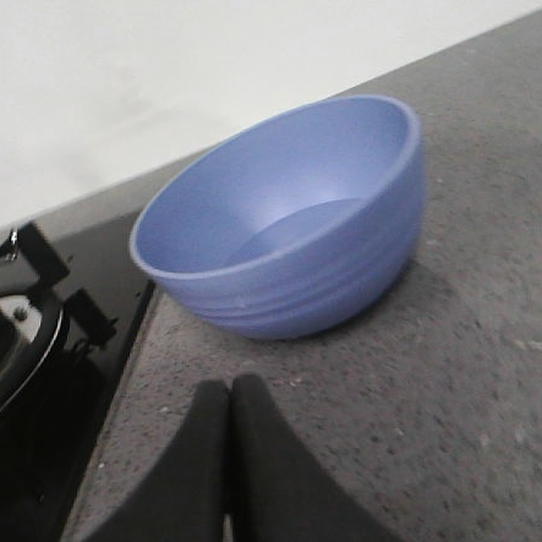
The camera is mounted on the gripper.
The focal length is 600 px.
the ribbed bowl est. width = 12.0 centimeters
